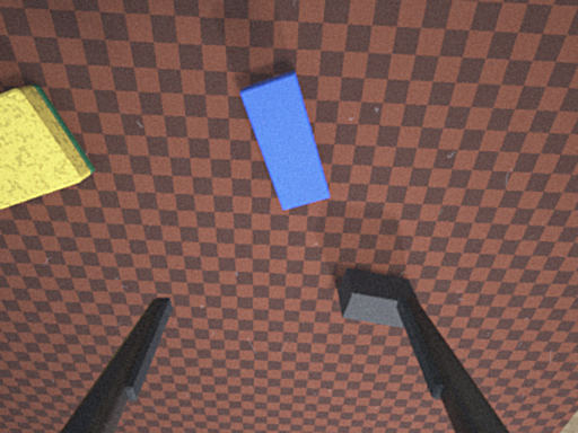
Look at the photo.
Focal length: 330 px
The depth of the sponge at (36, 148) is 251 mm.
The depth of the block at (286, 139) is 247 mm.
The depth of point (566, 242) is 318 mm.
